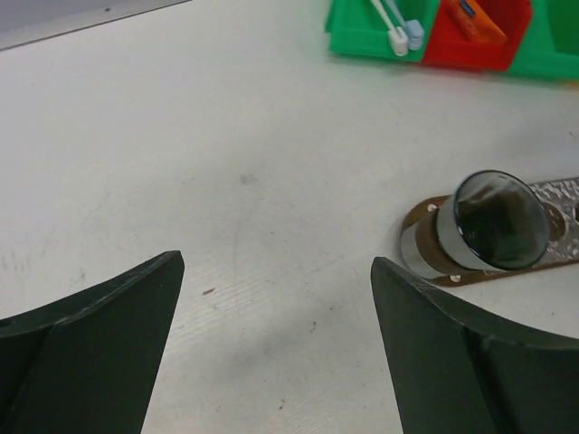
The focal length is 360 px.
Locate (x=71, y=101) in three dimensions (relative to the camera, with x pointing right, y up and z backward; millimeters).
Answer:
(-246, 135, -399)

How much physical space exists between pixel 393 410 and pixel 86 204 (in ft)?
1.242

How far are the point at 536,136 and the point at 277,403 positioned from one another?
470 mm

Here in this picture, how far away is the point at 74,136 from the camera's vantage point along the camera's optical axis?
38.8cm

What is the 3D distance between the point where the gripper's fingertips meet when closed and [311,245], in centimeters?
24.3

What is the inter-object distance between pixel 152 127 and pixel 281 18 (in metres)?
0.231

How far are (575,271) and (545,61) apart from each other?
273 millimetres

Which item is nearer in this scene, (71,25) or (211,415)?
(211,415)

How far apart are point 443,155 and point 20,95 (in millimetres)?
502

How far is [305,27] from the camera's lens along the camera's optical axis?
1.552 feet

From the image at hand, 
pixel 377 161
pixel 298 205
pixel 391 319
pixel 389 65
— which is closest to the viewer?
pixel 391 319

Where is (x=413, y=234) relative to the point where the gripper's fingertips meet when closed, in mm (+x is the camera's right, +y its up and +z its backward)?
(127, 4, -193)

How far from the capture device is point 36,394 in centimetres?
6.6

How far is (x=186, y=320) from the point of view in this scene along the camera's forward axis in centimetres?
35.1

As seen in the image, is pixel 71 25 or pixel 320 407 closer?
pixel 320 407

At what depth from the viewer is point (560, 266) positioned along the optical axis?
16.34 inches

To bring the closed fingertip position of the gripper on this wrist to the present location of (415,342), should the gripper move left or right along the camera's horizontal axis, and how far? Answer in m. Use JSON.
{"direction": "right", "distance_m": 0.041}

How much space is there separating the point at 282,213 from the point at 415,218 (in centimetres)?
14.5

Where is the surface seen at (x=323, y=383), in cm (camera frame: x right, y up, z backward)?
(3.6, -16.2, -35.2)

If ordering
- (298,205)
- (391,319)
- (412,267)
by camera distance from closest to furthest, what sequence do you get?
(391,319)
(412,267)
(298,205)

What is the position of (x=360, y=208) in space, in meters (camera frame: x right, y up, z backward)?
(0.084, 0.014, -0.410)

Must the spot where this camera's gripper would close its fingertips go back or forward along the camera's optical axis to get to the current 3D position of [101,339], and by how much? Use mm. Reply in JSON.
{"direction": "back", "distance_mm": 62}

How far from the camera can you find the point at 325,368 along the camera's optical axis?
0.356 metres

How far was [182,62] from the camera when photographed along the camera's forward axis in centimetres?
43.3

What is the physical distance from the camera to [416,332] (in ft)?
0.320

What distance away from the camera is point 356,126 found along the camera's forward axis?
0.440 meters
